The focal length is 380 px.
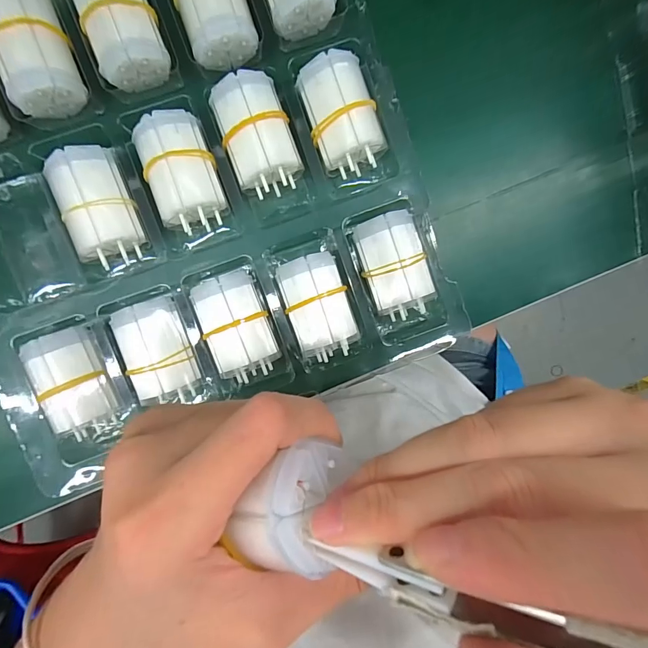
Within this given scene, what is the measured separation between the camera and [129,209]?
227 mm

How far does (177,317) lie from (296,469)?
0.506 feet

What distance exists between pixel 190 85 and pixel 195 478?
0.812ft

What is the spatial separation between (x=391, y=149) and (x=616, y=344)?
1.16m

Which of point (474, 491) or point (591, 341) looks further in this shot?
point (591, 341)

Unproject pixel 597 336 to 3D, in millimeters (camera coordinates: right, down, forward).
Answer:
(763, 35, 1064)

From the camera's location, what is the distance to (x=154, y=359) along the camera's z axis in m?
0.22

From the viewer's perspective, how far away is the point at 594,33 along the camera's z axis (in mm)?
266

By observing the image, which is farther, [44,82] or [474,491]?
[44,82]

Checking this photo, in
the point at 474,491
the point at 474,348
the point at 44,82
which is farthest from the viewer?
the point at 474,348

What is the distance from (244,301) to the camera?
0.755ft

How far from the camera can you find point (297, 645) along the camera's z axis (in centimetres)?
14.6

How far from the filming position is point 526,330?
1.04m

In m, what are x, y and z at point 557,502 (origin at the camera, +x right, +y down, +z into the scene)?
(0.051, 0.039, 0.083)

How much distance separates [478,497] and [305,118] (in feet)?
0.74

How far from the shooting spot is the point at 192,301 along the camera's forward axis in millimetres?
230

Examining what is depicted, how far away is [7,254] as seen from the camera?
9.73 inches

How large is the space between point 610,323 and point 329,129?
115.2cm

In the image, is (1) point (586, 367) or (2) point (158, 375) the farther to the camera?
(1) point (586, 367)

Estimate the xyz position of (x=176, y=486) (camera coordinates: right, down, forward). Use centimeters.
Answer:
(-3.9, 4.4, 10.2)

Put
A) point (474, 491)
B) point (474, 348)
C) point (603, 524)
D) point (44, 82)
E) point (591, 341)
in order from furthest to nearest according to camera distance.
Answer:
point (591, 341)
point (474, 348)
point (44, 82)
point (474, 491)
point (603, 524)

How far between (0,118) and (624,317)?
1319 mm

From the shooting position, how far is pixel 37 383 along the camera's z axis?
0.721ft
